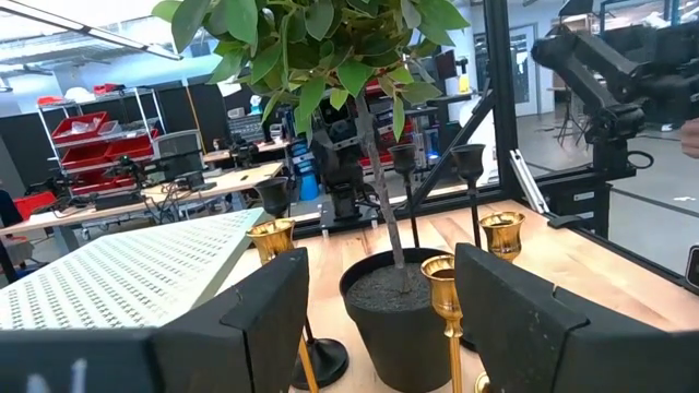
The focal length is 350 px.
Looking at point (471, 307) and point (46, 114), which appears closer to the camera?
point (471, 307)

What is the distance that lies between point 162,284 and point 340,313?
247mm

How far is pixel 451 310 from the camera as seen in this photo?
0.204 meters

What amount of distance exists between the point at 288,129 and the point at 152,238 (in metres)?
4.454

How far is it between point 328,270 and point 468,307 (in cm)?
51.6

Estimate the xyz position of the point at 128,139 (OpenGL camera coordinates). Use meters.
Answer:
(-2.689, 0.730, -4.213)

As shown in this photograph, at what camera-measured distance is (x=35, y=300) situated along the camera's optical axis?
29.1 cm

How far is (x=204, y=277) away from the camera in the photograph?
27.5 centimetres

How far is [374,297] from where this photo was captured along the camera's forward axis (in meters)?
0.333

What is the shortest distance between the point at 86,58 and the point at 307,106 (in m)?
5.579

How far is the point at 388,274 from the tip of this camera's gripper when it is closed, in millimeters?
268

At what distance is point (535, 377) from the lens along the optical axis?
0.067 metres

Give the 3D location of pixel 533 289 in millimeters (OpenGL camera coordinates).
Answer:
(37, -18, -72)

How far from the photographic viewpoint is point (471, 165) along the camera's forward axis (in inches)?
12.69

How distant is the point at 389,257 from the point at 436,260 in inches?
6.83

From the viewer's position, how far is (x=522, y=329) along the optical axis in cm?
7.1

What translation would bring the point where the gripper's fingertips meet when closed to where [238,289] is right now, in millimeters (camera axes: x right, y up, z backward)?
(-34, 0, 35)

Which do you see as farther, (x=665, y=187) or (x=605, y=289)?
(x=665, y=187)

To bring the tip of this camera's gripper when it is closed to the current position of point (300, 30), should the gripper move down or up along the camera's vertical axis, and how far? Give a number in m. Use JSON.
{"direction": "up", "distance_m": 0.125}

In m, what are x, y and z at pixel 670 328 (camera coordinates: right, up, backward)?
(0.308, -0.124, -0.340)

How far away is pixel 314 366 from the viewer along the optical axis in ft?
1.181

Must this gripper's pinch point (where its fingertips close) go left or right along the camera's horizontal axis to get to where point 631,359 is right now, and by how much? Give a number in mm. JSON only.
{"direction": "right", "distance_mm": 27}

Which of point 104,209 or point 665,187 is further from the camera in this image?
point 665,187

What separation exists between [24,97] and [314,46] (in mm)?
5703

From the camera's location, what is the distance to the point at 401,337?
289 mm

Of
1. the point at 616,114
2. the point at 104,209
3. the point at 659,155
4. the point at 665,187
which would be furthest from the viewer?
the point at 659,155

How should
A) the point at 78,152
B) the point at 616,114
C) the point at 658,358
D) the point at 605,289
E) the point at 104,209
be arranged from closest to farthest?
the point at 658,358 < the point at 605,289 < the point at 616,114 < the point at 104,209 < the point at 78,152
